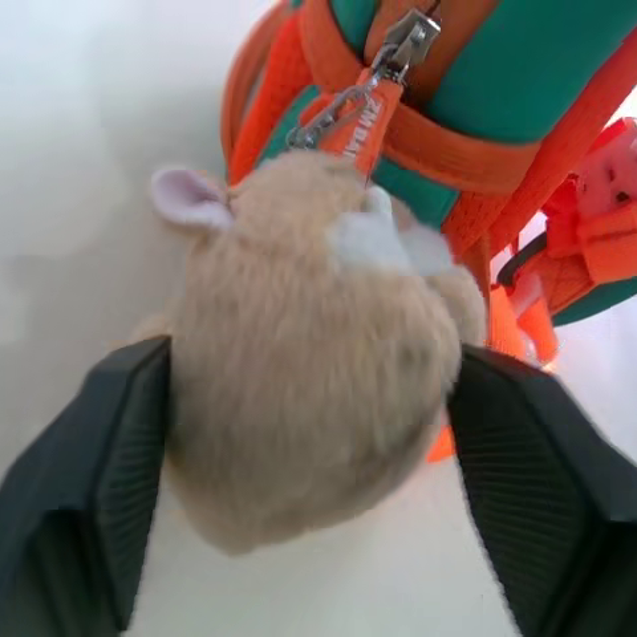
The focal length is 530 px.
the beige plush bear width, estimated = 63 millimetres.
